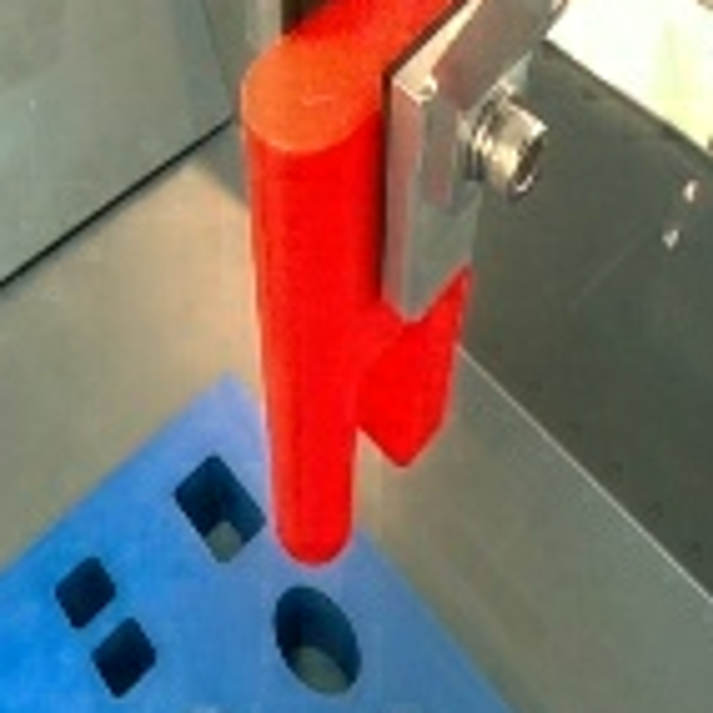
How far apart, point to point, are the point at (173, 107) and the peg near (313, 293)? The direct distance between the point at (173, 107) and the peg near (313, 293) works out to 48.4 cm.
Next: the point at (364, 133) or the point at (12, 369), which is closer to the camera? Checking the point at (364, 133) against the point at (12, 369), the one with less depth is the point at (364, 133).
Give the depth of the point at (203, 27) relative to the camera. The distance from the camera to the point at (203, 27) is 59.7 cm.
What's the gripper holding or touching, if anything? The metal bracket-like piece is up against a red peg-shaped part.
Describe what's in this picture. A red peg-shaped part with a smaller pointed piece beside it is up against a metal bracket with a bolt, above a blue board with round and square-edged holes, with grey panels around it.
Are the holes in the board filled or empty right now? All the holes in view are empty.
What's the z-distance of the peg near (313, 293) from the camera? The distance from the camera to the peg near (313, 293) is 13.6 cm.
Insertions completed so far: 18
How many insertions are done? 18 insertions
